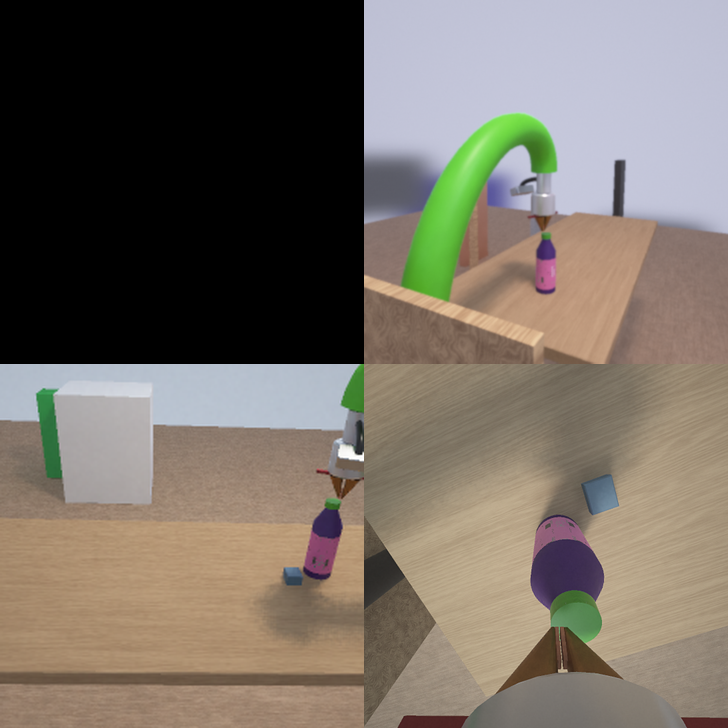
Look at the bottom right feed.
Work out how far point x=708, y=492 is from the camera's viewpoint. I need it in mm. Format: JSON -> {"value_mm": 274}
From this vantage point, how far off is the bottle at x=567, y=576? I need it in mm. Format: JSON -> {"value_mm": 148}
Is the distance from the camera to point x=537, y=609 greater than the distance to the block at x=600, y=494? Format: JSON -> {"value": true}
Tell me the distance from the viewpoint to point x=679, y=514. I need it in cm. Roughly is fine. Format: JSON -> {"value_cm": 28}
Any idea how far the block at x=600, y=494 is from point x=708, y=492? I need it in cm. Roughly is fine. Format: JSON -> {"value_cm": 14}
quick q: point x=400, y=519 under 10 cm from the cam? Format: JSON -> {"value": false}
